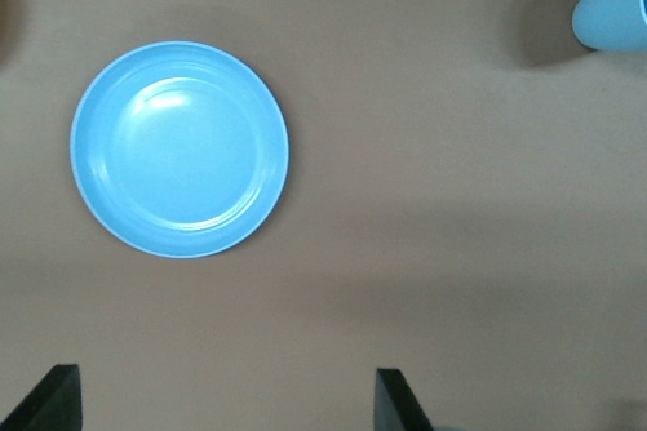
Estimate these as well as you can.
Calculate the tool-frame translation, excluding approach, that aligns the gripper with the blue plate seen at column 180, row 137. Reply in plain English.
The gripper should go 67 mm left and 81 mm up.
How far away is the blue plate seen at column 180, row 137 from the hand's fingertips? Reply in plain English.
The fingertips are 340 mm from the blue plate.
